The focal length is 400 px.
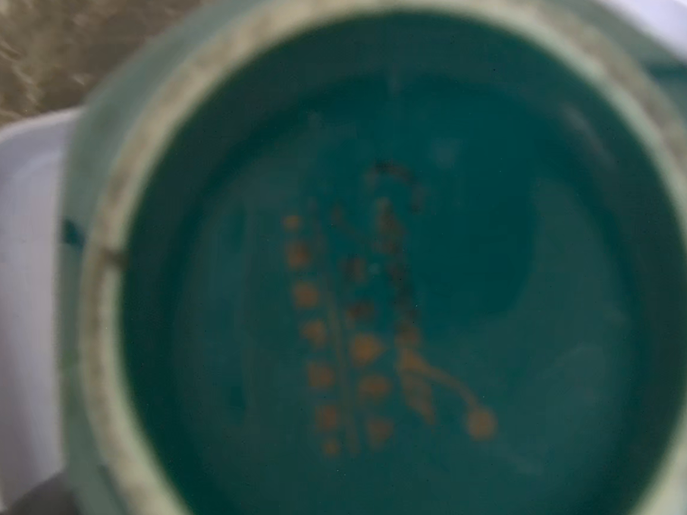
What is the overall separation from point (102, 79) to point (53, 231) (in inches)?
2.12

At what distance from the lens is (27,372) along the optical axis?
6.19 inches

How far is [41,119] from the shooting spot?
14.5 centimetres

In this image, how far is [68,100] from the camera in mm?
158

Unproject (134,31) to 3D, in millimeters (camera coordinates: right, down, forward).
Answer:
(-74, -76, 157)

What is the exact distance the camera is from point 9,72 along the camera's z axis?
0.527ft

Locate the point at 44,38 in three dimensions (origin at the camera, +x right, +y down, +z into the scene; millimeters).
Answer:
(-106, -73, 160)

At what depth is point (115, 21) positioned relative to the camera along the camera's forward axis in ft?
0.516

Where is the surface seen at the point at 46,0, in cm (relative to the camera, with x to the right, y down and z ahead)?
(-10.6, -8.6, 16.0)

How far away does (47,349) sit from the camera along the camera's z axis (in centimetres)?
15.6

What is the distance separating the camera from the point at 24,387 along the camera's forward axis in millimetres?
157

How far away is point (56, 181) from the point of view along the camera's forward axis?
15.5cm

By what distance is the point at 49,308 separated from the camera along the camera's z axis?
15.7cm
